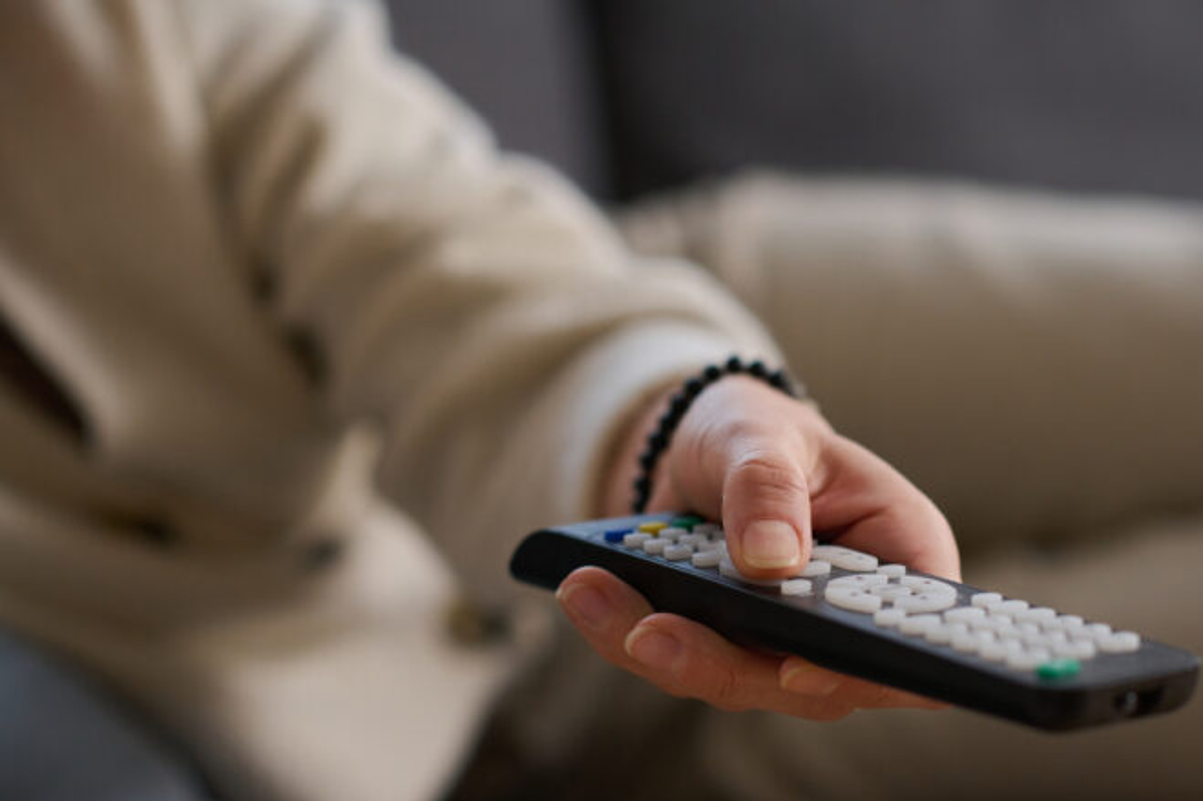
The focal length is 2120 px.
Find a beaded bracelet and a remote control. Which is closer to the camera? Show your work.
Beaded bracelet: pixel (685, 404), depth ≈ 66.1 cm
Remote control: pixel (884, 623), depth ≈ 52.1 cm
Comparison: 52.1 < 66.1
Answer: remote control
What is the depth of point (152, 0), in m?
0.885
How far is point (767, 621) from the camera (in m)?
0.539
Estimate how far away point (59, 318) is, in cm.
88.0
